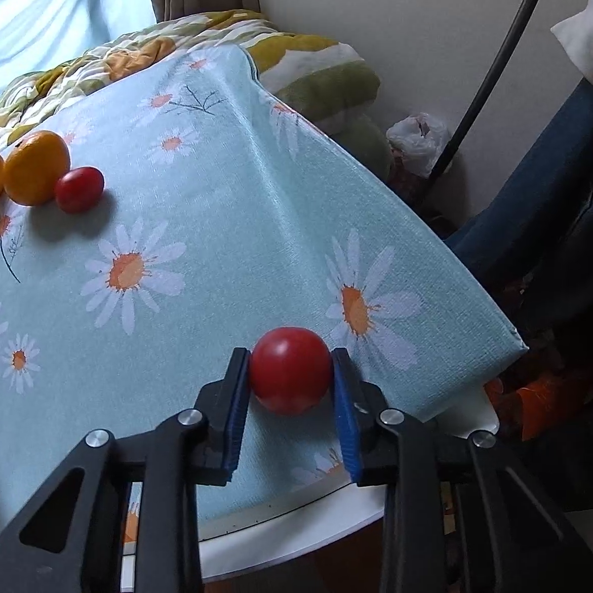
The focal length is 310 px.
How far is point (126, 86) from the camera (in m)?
0.246
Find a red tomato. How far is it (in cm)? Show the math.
Pixel: (290, 376)
Edge pixels: (249, 371), (332, 371)
Apparent size = 332 - 249 = 83 px
Real size ≈ 2.9 cm
Depth = focal length · real size / apparent size = 310 · 2.9 / 83 = 10.8 cm
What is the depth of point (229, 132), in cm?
19.5
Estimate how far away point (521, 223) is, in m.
0.199
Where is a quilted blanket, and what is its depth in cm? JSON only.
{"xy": [125, 56], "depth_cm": 59.6}
